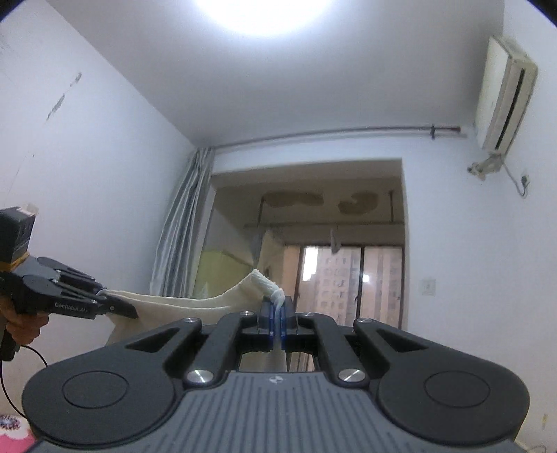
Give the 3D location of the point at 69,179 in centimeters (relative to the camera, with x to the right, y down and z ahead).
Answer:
(-135.0, -39.5, 126.7)

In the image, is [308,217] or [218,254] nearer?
[218,254]

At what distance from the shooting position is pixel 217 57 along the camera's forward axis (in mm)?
1344

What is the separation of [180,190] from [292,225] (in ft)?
4.773

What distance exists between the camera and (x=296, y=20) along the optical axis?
1037 mm

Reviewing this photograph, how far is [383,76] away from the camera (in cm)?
129.0

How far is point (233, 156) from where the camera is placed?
223.6 centimetres

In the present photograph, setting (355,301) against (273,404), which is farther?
(355,301)

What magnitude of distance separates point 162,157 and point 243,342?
2278mm

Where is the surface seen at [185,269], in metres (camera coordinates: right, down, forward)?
(-0.725, 0.236, 1.967)

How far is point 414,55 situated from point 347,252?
2.623m

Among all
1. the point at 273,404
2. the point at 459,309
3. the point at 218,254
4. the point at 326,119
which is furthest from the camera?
the point at 218,254

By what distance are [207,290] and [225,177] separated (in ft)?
3.370

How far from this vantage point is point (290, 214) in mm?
3077

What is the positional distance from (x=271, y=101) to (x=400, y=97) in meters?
0.914

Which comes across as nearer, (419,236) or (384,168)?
(419,236)

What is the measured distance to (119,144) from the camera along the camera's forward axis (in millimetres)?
1603

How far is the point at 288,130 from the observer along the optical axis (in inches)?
77.42

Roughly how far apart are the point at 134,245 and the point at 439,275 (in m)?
2.101

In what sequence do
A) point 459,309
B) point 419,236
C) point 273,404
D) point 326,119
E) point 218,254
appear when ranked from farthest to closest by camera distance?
point 218,254, point 326,119, point 419,236, point 459,309, point 273,404

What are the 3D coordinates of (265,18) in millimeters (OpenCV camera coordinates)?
(-58, -1218, 1048)

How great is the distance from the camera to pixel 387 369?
0.059 meters

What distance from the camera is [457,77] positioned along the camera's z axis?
3.528 ft
